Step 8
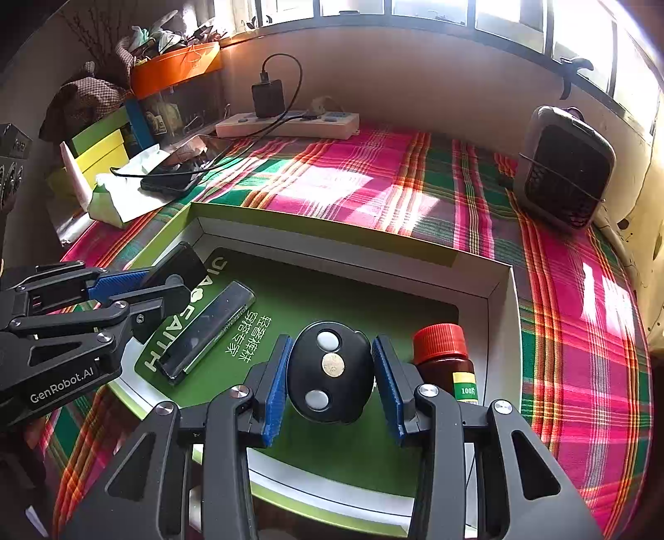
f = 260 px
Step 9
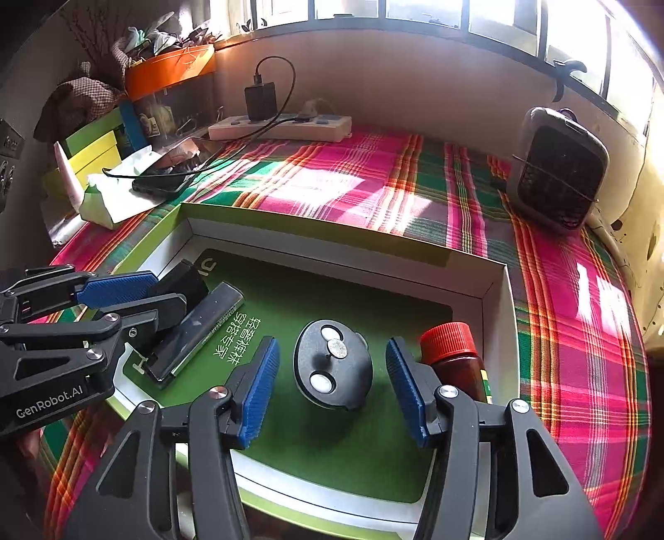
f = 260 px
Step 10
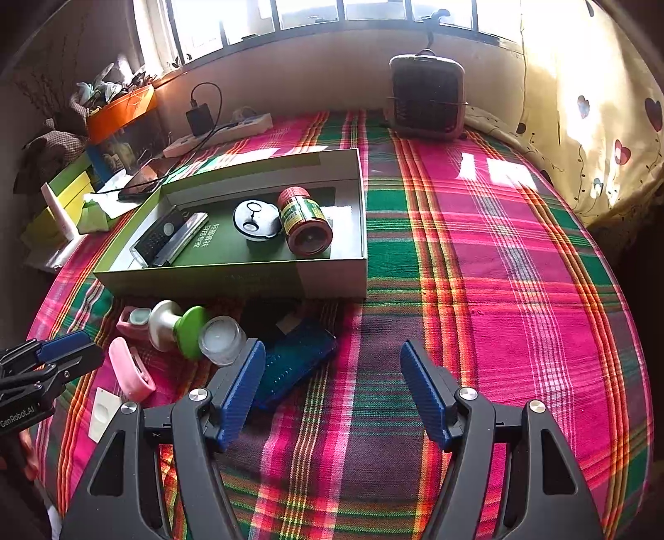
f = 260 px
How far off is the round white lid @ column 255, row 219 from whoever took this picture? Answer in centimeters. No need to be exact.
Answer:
20
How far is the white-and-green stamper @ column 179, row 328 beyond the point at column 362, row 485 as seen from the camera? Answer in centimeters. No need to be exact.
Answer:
3
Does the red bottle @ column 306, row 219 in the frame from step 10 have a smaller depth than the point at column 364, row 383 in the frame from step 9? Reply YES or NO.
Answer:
NO.
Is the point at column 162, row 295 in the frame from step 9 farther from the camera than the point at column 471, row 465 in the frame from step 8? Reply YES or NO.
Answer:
YES.
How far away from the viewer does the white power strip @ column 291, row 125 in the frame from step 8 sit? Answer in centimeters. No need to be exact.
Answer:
34
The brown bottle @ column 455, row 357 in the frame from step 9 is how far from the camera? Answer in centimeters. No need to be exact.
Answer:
10
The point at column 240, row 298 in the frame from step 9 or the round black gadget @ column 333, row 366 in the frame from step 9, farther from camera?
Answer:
point at column 240, row 298 in the frame from step 9
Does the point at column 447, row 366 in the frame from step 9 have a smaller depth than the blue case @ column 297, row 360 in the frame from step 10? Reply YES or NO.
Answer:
YES.
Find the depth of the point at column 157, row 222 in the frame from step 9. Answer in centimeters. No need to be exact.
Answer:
22
